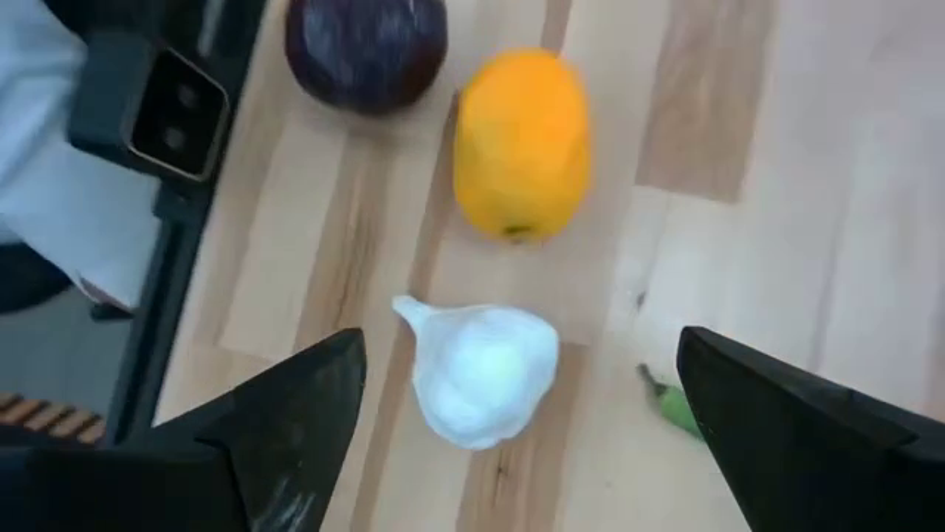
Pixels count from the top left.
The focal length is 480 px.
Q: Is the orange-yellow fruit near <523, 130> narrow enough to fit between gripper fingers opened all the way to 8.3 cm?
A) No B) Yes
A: B
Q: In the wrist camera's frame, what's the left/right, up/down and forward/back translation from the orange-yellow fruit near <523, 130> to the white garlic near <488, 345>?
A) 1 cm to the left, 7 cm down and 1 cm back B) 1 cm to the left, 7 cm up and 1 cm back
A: A
